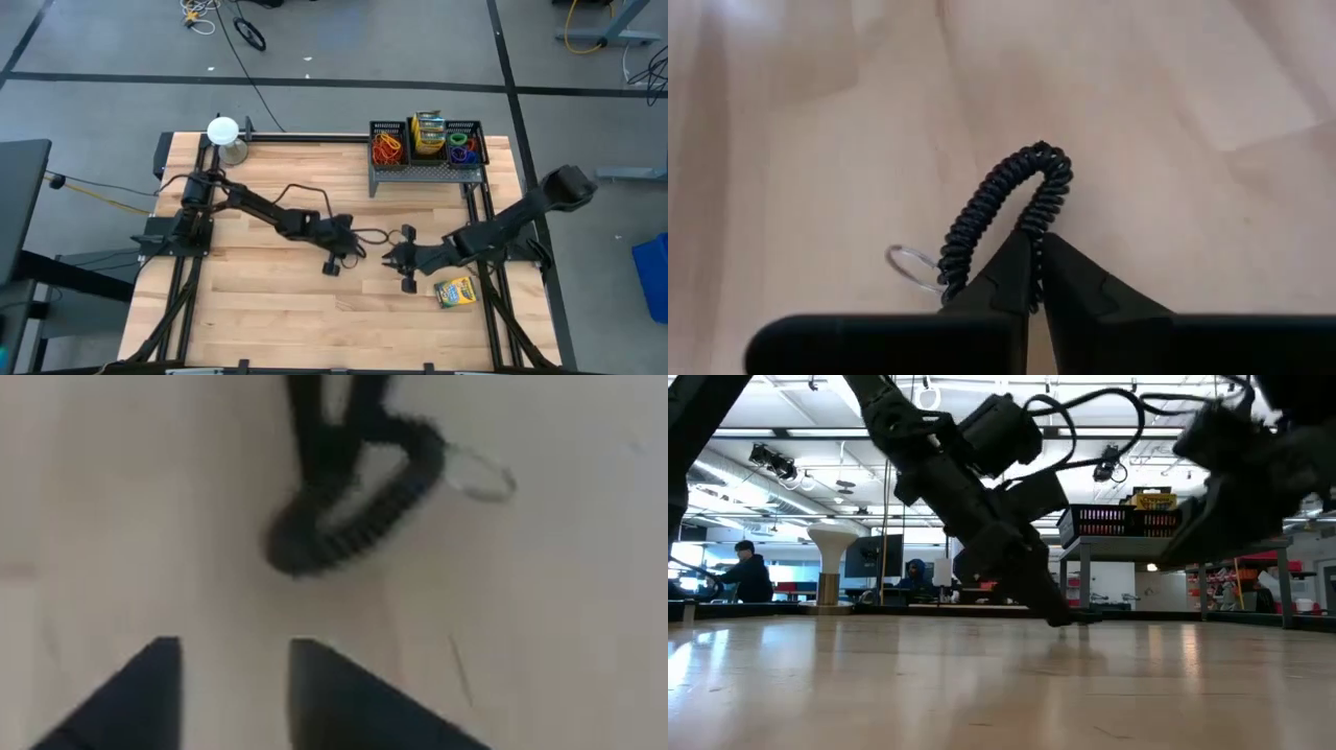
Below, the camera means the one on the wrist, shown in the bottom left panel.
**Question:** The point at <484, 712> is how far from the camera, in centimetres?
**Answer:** 18.8 centimetres

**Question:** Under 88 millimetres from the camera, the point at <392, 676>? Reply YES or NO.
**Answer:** NO

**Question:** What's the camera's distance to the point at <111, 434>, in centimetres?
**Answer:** 20.8 centimetres

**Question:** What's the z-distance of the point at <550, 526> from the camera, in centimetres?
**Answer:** 22.2 centimetres

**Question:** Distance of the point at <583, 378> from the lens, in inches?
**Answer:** 10.1 inches

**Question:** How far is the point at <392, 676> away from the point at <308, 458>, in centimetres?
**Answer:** 5.8 centimetres

